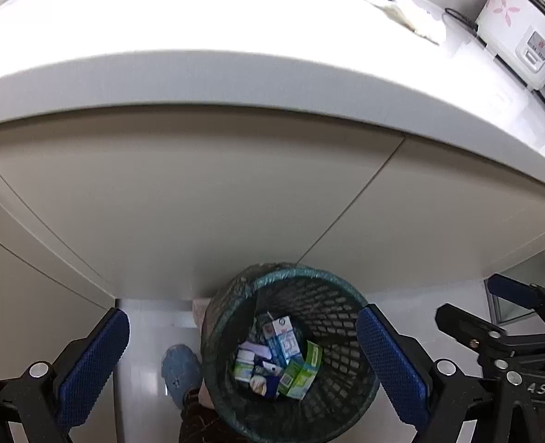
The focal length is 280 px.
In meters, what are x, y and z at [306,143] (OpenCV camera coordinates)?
(0.028, -0.063, 0.223)

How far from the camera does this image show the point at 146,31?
0.403 feet

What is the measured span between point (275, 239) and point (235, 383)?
0.336m

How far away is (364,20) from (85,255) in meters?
0.498

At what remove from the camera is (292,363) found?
52.4 centimetres

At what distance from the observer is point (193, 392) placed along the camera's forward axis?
2.151ft

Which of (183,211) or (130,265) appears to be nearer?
(183,211)

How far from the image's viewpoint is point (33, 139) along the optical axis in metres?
0.160

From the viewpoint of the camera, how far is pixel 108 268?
1.496 ft

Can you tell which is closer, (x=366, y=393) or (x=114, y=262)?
(x=366, y=393)

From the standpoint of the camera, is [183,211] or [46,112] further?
[183,211]

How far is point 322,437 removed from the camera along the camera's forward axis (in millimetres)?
325

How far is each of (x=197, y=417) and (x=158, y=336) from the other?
32.3 centimetres

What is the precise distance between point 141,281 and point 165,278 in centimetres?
6.7

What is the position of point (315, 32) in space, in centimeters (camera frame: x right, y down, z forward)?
(3.1, -12.4, 15.5)

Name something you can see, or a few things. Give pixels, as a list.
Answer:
- rice cooker (520, 37)
- dark green mesh wastebasket (336, 291)

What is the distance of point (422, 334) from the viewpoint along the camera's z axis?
97.3 cm

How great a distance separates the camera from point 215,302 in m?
0.378
